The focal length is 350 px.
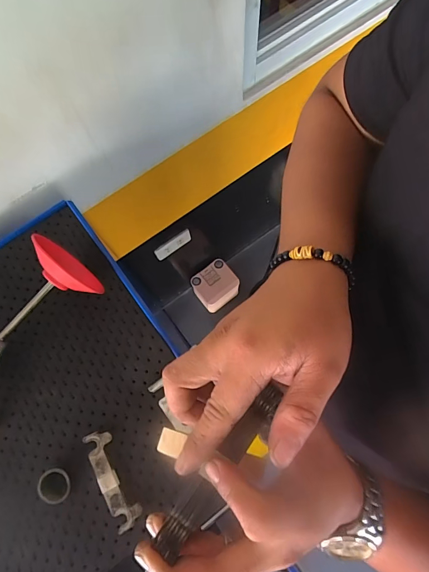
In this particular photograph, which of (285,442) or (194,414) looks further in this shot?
(194,414)

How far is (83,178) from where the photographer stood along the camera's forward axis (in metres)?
0.63

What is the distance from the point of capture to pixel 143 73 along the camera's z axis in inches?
21.05

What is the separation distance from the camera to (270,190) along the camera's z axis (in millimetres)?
1302

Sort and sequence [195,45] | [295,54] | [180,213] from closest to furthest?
[195,45], [295,54], [180,213]

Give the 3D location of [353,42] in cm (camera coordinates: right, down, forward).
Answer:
(30.2, -52.9, 76.2)

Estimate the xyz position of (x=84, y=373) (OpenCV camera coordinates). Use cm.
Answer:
(-18.2, 12.2, 49.1)

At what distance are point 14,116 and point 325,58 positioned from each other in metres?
0.64

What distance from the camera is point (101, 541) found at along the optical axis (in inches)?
16.98

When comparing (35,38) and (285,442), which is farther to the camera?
(35,38)

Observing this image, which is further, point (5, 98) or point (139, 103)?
point (139, 103)

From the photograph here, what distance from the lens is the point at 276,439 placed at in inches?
8.01

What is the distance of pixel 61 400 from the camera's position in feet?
1.58

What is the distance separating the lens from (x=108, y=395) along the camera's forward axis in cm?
47.9

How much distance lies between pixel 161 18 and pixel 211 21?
103 mm

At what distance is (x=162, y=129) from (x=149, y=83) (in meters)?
0.11

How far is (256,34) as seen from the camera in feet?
2.06

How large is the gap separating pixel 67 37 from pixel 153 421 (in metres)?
0.48

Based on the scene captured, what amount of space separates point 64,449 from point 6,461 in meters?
0.08

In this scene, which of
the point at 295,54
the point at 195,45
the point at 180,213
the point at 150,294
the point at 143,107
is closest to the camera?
the point at 195,45

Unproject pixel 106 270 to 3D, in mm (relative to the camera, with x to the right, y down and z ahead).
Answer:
(-161, -23, 525)

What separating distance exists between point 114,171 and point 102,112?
0.13 m

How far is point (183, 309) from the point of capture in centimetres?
140.9
